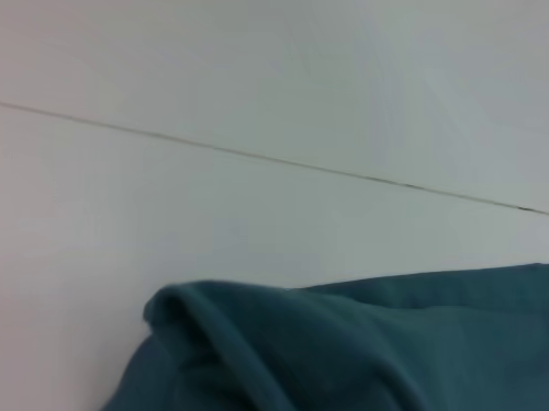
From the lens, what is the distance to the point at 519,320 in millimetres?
388

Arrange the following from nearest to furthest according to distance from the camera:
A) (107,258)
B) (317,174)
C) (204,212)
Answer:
(107,258) < (204,212) < (317,174)

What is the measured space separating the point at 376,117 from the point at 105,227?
259 mm

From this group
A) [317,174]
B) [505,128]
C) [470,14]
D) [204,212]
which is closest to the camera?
[204,212]

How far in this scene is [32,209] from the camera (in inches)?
11.19

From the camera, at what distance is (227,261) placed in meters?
0.317

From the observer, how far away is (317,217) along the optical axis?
37.5 cm

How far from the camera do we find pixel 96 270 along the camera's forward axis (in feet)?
0.912

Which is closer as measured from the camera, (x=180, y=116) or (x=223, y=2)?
(x=180, y=116)

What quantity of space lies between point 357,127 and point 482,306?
0.155m

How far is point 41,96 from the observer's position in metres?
0.336

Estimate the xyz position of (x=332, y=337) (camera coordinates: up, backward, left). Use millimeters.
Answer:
(-58, -292, -25)

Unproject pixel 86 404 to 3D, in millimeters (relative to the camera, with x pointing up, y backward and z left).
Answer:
(-70, -236, 66)

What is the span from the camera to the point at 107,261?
0.931ft

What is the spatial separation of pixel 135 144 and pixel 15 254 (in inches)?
3.93

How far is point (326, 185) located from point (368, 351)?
0.131 metres

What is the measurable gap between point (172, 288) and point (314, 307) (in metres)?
0.065

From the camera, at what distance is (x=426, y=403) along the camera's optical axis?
29.2 cm

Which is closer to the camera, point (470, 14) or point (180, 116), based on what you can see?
point (180, 116)

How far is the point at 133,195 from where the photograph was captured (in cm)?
31.8

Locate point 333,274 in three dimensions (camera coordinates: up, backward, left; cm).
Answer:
(-3.6, -34.7, -3.0)

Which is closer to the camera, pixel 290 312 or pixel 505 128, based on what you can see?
pixel 290 312

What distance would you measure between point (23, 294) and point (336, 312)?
0.444 ft
